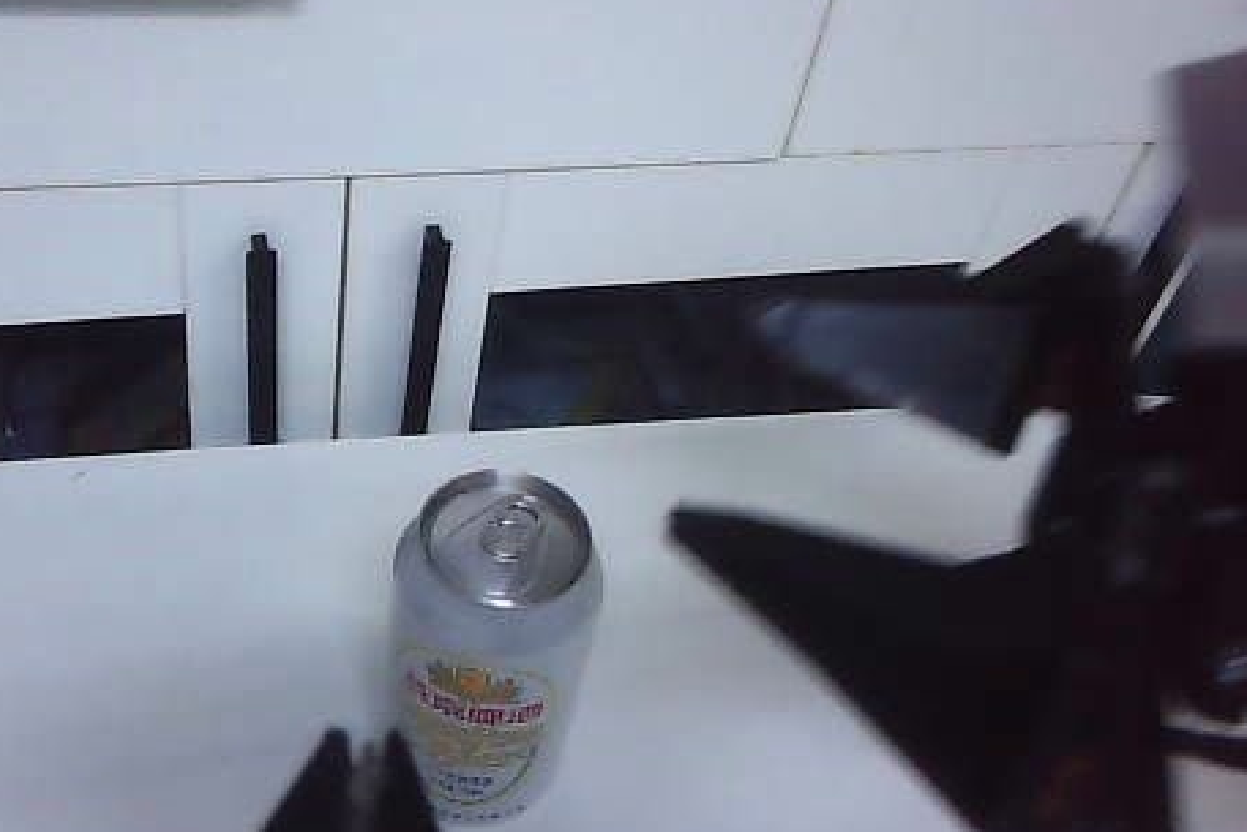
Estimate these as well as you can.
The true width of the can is 2.4 inches.
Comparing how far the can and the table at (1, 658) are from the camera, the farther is the table.
